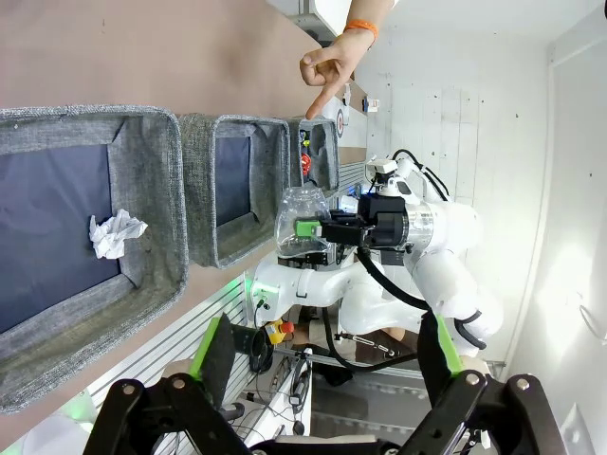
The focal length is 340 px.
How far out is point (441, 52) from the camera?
2990mm

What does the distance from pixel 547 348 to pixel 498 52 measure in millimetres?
2907

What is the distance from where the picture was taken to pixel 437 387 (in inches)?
4.14

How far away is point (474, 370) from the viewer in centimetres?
9.5

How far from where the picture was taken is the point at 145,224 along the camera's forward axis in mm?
359

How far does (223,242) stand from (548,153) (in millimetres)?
3487

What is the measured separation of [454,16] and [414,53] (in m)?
0.62

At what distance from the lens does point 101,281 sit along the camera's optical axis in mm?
358

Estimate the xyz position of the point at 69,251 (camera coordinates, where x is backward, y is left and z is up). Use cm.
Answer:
(-31.1, 25.4, -2.1)

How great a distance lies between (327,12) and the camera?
109.3 centimetres

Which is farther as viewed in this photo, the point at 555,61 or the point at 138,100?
the point at 555,61

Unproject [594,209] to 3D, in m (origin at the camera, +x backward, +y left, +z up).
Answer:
(-1.971, -2.218, 0.179)

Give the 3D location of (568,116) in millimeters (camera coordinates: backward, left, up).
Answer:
(-2351, -2399, 1060)

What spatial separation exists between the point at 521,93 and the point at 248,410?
11.640 feet

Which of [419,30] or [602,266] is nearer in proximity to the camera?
[602,266]

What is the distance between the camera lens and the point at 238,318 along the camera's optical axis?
1.00 m

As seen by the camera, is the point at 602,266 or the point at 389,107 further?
the point at 389,107

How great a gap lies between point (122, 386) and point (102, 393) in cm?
57.4

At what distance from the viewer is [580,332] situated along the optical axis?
1951 mm

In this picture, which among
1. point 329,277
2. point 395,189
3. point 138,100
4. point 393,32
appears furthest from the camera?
point 393,32

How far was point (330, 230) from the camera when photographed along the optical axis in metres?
0.52

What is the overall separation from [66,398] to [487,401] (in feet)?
1.39

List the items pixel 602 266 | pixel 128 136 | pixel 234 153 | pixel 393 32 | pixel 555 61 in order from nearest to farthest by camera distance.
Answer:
pixel 128 136 → pixel 234 153 → pixel 602 266 → pixel 555 61 → pixel 393 32
